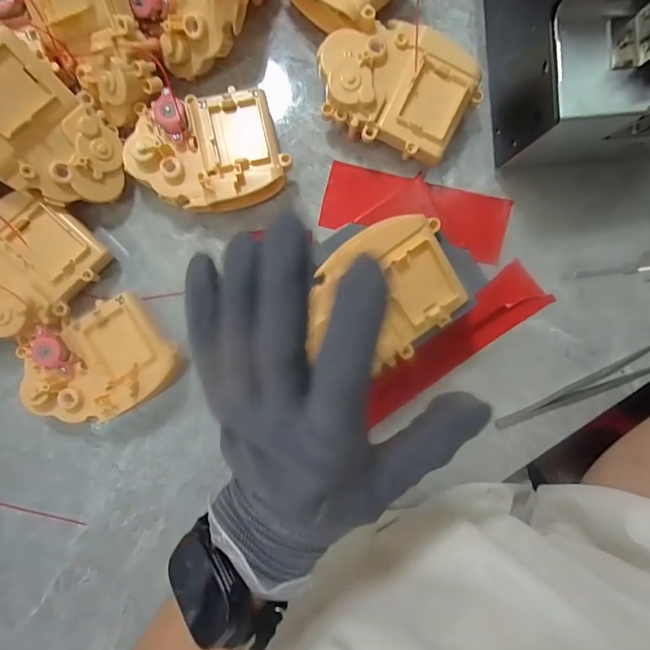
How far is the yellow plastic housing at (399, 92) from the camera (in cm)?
27.6
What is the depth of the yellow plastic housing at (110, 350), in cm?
28.4
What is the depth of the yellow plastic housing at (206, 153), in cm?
27.7
